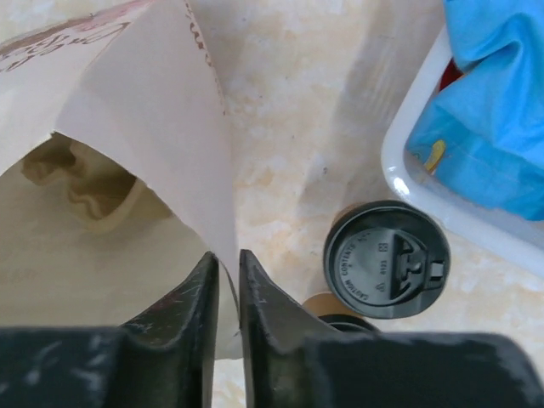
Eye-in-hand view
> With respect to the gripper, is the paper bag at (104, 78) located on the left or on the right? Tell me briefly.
Compared with the jaws, the paper bag at (104, 78) is off to the left.
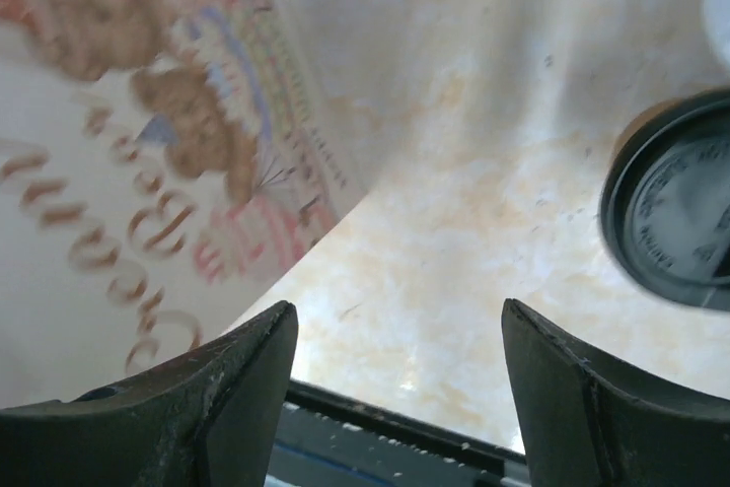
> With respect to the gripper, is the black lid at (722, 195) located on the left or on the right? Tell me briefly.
Compared with the jaws, the black lid at (722, 195) is off to the right.
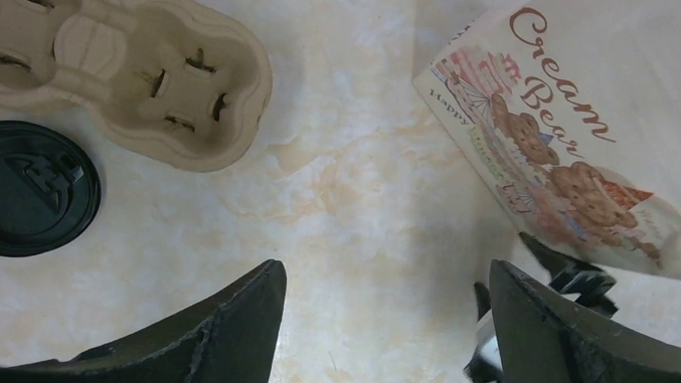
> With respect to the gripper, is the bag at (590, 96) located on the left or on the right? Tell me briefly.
Compared with the jaws, the bag at (590, 96) is off to the right.
